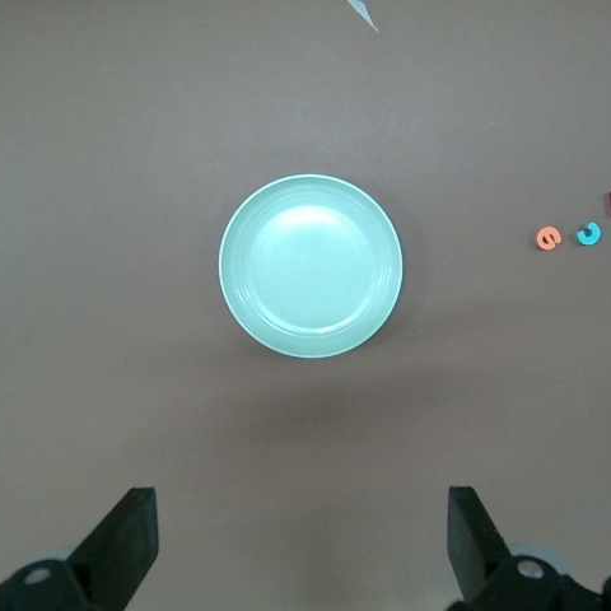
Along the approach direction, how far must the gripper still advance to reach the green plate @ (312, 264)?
391 millimeters
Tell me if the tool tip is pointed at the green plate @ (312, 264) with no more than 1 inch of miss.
no
